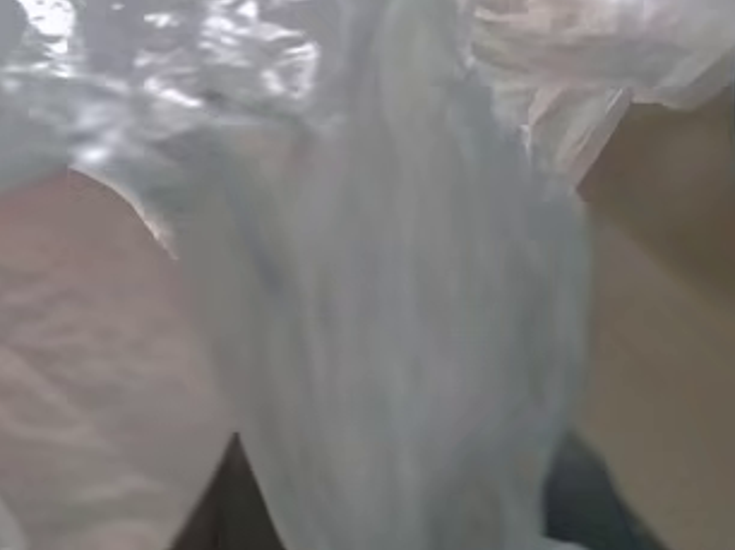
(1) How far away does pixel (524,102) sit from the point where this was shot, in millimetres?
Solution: 232 mm
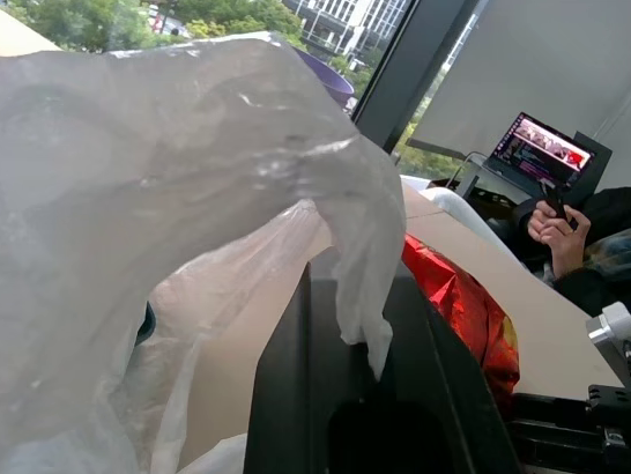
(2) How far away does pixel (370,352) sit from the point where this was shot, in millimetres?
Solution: 64 mm
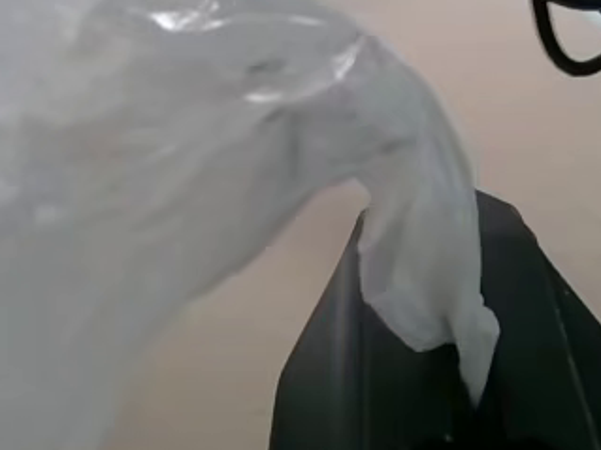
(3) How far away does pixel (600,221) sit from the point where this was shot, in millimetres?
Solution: 364 mm
